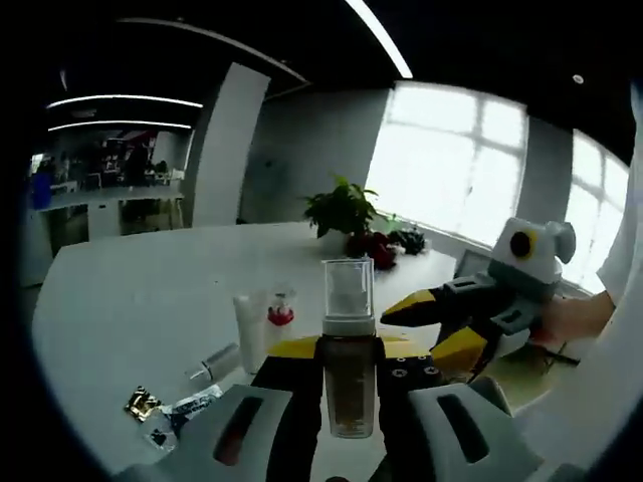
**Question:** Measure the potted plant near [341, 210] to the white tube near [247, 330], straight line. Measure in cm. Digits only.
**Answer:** 80

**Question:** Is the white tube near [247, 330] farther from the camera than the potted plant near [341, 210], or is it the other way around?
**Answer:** potted plant

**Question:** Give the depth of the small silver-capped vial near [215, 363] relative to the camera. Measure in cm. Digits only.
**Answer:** 27

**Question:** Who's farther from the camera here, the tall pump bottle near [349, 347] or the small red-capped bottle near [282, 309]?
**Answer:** small red-capped bottle

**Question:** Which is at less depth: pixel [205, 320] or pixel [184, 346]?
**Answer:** pixel [184, 346]

